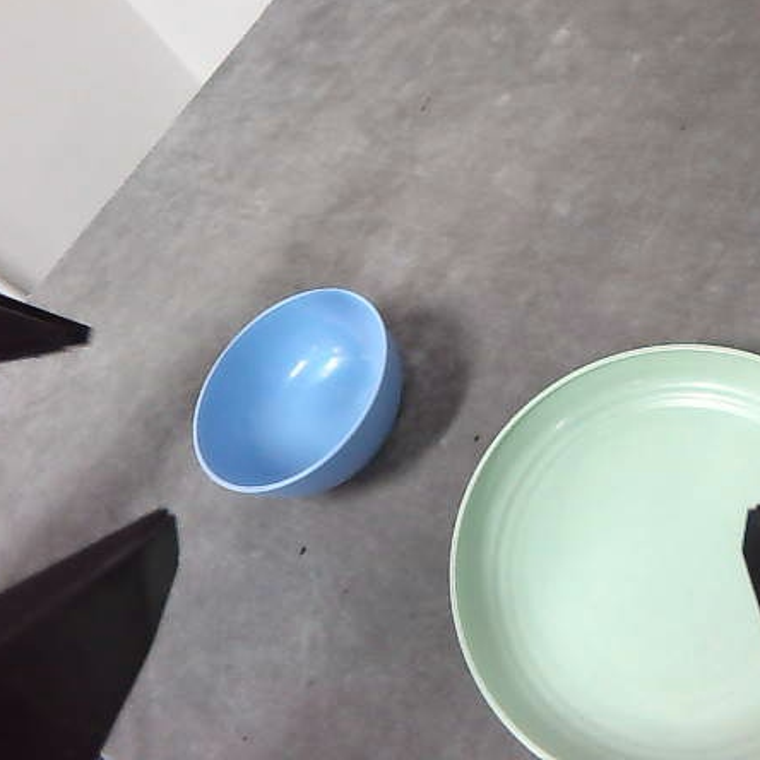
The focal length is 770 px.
**How do I get my jaws over to the green plate at (x=685, y=552)? Need all three directions. (in centimetres)**
right 10.1, then down 14.2, then forward 18.9

**The gripper needs to line up with the blue bowl at (x=296, y=391); what side-to-side move does that take in centimetres?**
left 10.8

**How far is the blue bowl at (x=296, y=391) in front of your fingers, counting only the gripper's forward direction in centimetres? Number only.**
36.0

